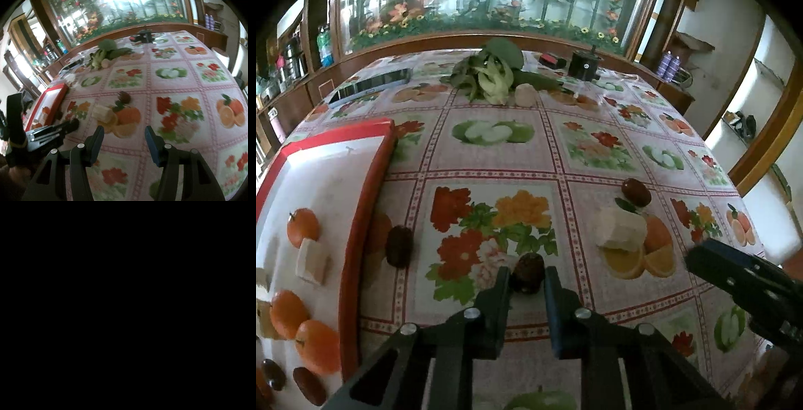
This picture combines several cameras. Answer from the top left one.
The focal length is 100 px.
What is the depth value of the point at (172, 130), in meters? approx. 0.134 m
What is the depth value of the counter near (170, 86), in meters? approx. 0.185 m
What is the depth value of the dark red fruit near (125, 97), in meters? approx. 0.187 m
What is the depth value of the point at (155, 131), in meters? approx. 0.144 m
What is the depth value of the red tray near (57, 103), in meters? approx. 0.257 m
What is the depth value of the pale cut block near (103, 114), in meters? approx. 0.168 m
